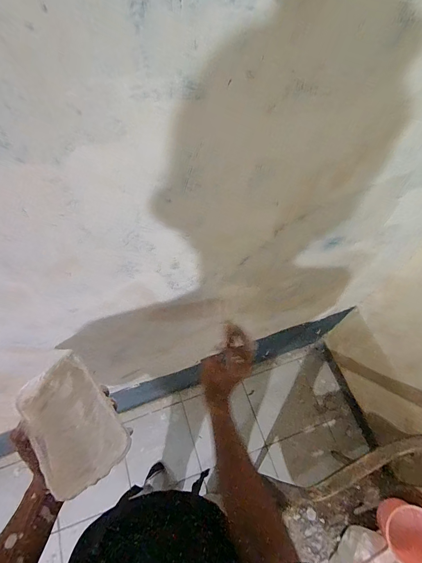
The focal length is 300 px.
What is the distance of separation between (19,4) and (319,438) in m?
1.61

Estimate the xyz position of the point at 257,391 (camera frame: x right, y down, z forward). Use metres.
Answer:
(0.229, 0.536, 1.477)

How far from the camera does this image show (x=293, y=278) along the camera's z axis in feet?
2.16

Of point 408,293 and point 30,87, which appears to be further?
point 408,293

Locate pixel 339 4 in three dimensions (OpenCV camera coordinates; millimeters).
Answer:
(93, -201, 220)

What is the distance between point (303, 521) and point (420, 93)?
1098 millimetres

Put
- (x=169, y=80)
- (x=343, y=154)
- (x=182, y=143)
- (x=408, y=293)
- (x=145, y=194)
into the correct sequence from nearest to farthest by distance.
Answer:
1. (x=169, y=80)
2. (x=182, y=143)
3. (x=145, y=194)
4. (x=343, y=154)
5. (x=408, y=293)

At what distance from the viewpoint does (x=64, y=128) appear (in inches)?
9.11

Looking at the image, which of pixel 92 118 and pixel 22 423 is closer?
pixel 92 118

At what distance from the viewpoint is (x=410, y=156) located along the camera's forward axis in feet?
1.35

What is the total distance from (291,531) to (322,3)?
46.51 inches

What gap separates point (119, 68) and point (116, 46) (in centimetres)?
1.3

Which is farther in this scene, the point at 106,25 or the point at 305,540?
the point at 305,540

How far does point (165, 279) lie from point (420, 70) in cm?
38.8

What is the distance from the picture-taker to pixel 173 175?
306mm

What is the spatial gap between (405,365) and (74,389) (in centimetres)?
100.8

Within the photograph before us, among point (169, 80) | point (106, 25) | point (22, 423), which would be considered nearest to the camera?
point (106, 25)

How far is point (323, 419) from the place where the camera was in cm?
141.6

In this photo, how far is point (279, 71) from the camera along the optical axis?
0.814ft

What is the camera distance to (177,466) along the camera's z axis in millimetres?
1364

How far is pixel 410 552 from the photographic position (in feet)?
2.71

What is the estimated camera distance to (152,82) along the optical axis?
0.23 m

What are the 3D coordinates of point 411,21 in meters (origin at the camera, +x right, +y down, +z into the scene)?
(0.163, -0.211, 0.246)
